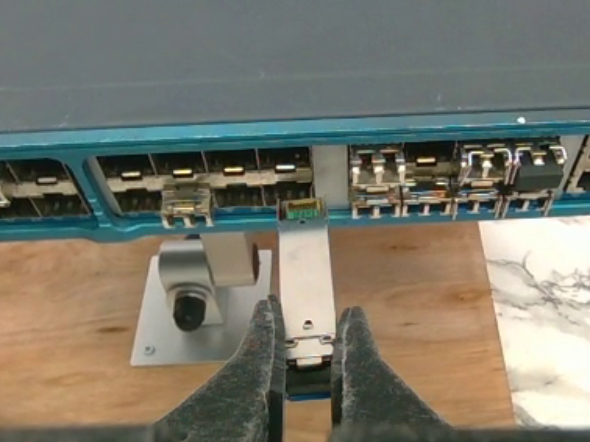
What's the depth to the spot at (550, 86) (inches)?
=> 6.4in.
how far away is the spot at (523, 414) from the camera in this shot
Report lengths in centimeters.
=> 40.6cm or so.
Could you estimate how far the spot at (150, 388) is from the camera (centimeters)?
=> Its depth is about 44.2cm.
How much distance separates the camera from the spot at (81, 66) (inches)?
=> Estimated at 7.0in.
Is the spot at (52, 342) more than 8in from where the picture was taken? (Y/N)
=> Y.
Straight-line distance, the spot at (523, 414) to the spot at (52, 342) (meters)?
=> 0.351m
